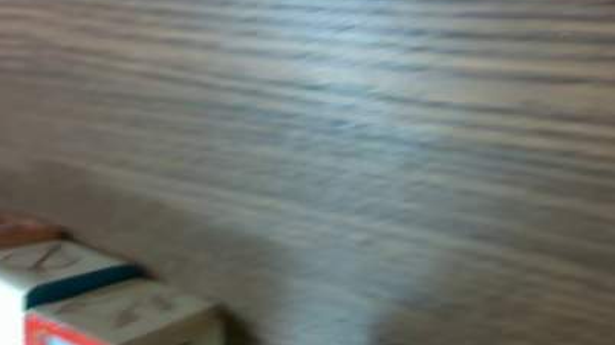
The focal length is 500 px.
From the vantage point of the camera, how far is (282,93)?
0.351ft

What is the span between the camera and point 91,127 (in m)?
0.140

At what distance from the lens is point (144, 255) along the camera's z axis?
132 millimetres

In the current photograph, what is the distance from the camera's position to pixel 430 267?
0.092 meters

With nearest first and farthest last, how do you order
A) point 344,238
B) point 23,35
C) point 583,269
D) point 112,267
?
point 583,269, point 344,238, point 112,267, point 23,35

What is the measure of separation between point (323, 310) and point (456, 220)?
35mm

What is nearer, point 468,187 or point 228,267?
point 468,187

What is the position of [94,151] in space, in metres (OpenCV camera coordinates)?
(-0.057, -0.005, 0.140)

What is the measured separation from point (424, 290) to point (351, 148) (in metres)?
0.031

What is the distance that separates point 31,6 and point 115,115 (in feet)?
0.148

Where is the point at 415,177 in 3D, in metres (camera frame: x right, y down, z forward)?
(0.020, 0.001, 0.092)

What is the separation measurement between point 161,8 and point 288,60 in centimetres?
3.9

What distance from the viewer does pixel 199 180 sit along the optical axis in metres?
0.120

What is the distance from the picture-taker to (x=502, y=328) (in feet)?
0.279

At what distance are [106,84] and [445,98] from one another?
90 millimetres

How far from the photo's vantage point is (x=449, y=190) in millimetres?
89

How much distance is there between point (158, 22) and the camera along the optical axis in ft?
0.407

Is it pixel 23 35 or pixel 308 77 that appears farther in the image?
pixel 23 35

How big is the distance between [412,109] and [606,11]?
35 millimetres

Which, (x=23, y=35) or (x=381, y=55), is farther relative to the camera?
(x=23, y=35)

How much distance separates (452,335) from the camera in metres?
0.090

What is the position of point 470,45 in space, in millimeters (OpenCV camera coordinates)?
(28, -22, 86)

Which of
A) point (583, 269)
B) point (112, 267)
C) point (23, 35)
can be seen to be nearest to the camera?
point (583, 269)
